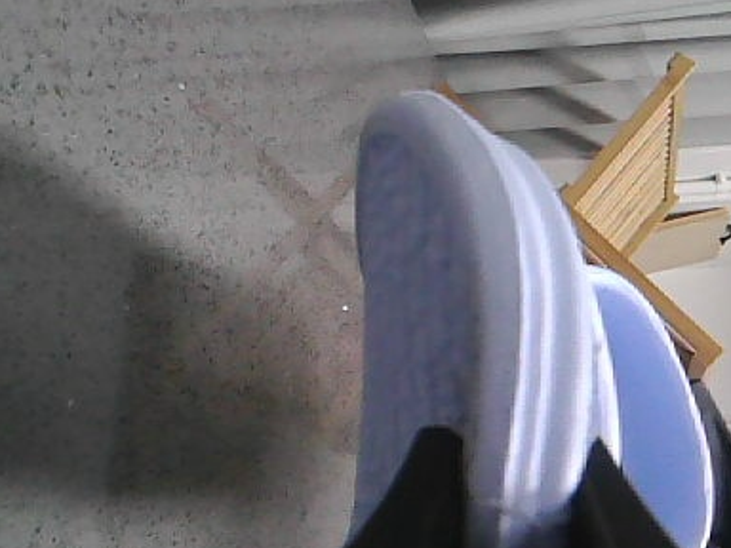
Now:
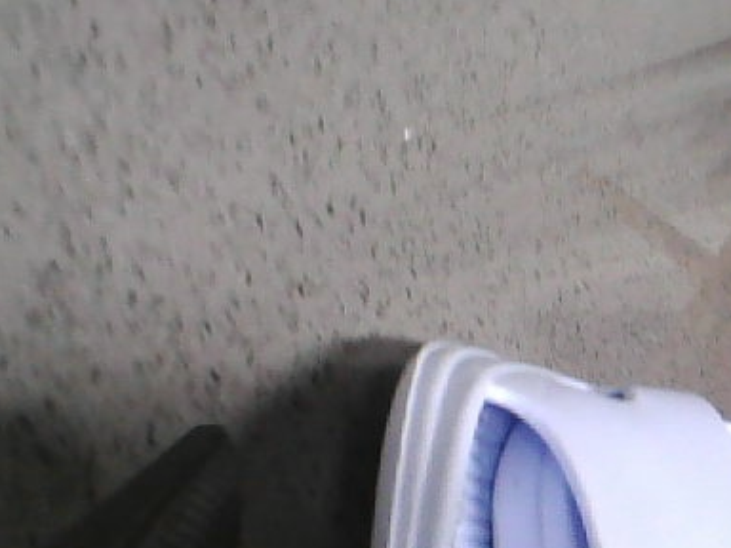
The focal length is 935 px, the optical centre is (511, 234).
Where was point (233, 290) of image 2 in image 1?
out of view
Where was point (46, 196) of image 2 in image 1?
out of view
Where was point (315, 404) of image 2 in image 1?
out of view
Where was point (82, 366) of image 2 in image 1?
out of view
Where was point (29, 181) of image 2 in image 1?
out of view
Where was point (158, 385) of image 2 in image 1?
out of view
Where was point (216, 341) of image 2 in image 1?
out of view
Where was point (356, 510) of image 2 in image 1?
out of view
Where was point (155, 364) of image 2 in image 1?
out of view
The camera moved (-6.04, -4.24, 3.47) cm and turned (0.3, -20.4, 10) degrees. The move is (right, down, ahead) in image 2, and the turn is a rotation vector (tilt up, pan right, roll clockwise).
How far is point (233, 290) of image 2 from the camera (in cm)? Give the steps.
Same point in image 1: out of view, so can't triangulate
Estimated depth ≈ 18.1 cm
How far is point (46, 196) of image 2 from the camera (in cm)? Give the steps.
Same point in image 1: out of view, so can't triangulate
Estimated depth ≈ 14.9 cm
